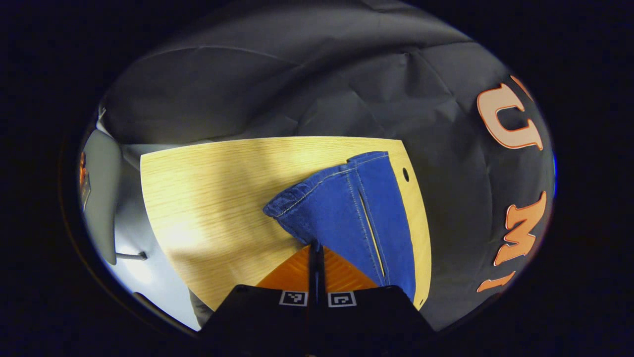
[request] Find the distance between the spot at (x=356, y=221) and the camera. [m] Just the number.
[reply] 0.259
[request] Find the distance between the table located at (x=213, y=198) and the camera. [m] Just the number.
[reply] 0.137
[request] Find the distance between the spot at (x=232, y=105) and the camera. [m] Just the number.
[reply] 0.529
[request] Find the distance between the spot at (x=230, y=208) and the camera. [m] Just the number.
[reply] 0.146
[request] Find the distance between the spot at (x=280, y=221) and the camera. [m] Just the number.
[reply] 0.170
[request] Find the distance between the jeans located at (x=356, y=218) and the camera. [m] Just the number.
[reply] 0.263
